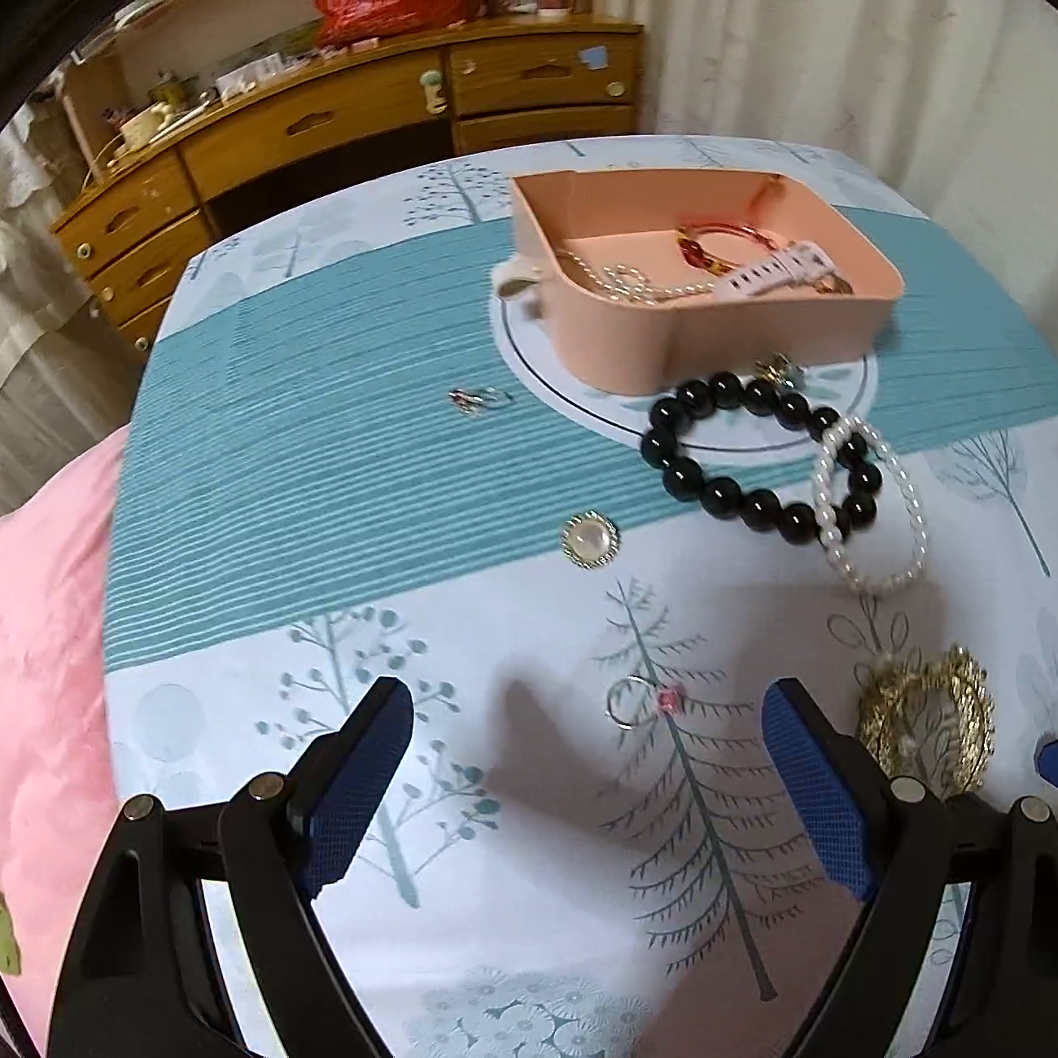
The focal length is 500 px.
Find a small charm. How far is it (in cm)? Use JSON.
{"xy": [591, 538], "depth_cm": 17.8}
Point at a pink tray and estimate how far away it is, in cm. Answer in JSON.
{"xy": [618, 215], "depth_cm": 24.0}
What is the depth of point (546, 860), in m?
0.135
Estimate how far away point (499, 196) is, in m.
0.276
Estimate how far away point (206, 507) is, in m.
0.182
